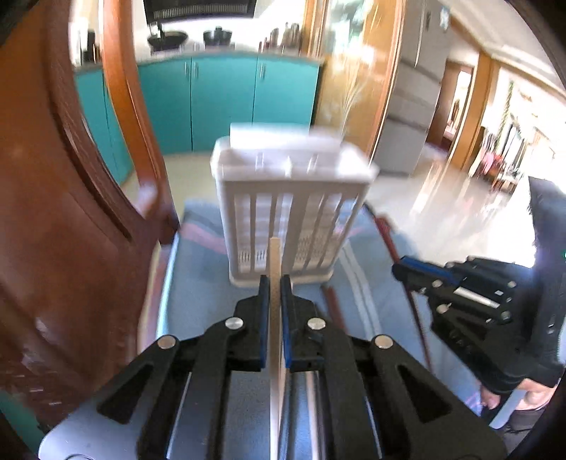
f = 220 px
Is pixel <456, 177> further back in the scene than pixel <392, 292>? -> yes
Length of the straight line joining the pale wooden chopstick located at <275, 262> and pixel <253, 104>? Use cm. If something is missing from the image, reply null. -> roughly 143.1cm
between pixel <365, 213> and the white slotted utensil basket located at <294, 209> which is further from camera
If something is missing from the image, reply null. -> It would be pixel <365, 213>.
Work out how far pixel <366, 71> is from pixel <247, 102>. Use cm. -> Looks like 79.7cm.
